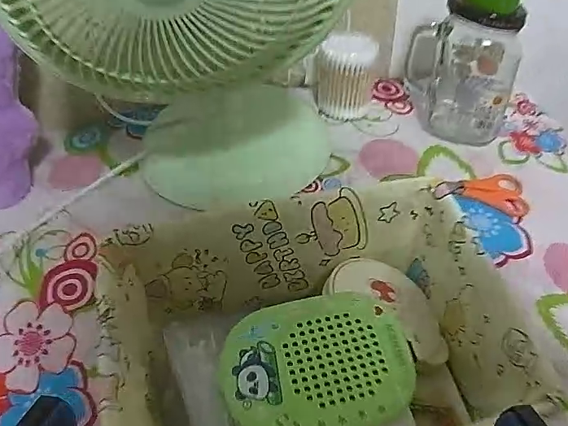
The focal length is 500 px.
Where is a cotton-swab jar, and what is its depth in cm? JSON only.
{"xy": [345, 58], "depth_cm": 43.1}
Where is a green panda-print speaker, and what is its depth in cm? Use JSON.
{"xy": [313, 370], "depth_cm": 23.1}
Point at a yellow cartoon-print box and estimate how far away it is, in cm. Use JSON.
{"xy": [268, 252], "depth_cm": 28.5}
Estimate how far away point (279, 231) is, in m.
0.278
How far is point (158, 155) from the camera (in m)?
0.423
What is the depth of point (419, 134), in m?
0.466
